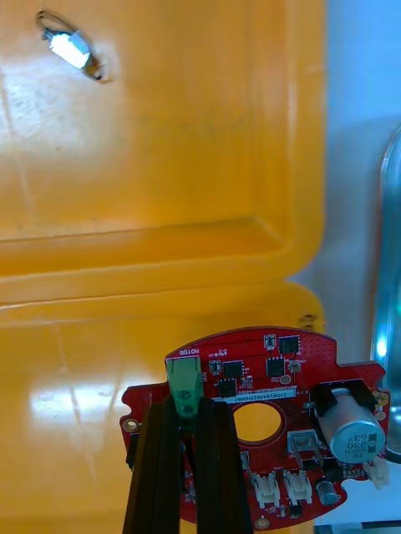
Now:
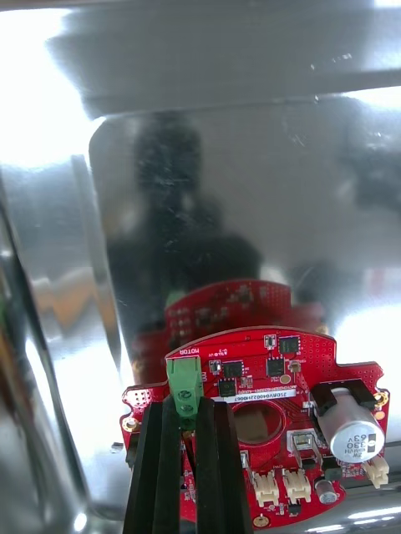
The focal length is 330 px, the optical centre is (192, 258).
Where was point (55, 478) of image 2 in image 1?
hidden
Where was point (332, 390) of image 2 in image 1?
moved
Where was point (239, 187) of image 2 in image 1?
out of view
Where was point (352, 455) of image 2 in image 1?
moved
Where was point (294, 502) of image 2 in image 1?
moved
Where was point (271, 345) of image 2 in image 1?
moved
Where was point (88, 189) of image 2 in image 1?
out of view
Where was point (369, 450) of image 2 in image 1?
moved
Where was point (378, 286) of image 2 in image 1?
out of view
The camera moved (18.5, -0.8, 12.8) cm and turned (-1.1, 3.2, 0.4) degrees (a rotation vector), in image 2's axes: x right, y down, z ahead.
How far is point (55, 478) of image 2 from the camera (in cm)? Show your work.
In image 1: hidden, so can't triangulate
Estimated depth ≈ 13.2 cm
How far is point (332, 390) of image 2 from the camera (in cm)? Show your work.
In image 1: it moved, so can't triangulate
Estimated depth ≈ 10.8 cm
